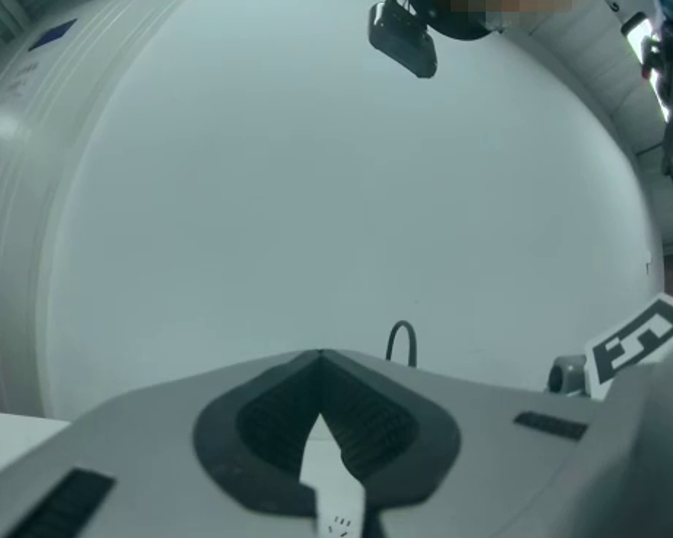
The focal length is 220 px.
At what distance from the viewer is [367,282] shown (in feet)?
1.101

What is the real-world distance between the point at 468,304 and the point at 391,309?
15.9cm

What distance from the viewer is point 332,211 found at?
325mm

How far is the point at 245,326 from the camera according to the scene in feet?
0.969

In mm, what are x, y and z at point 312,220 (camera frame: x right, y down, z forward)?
(-35, -72, 317)

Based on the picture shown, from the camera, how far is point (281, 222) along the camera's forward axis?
30.8cm

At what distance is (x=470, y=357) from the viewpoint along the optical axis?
37.9 centimetres

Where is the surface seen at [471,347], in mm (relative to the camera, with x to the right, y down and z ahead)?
(254, 150, 379)

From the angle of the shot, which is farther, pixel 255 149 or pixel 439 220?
pixel 439 220

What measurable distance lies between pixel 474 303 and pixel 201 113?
1.948 ft

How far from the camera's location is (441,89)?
387 mm

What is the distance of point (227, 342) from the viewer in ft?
0.949

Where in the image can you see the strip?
[340, 515]

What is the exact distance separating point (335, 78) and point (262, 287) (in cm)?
40.6

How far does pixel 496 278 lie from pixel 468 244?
98 mm

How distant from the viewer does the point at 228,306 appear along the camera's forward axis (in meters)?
0.290
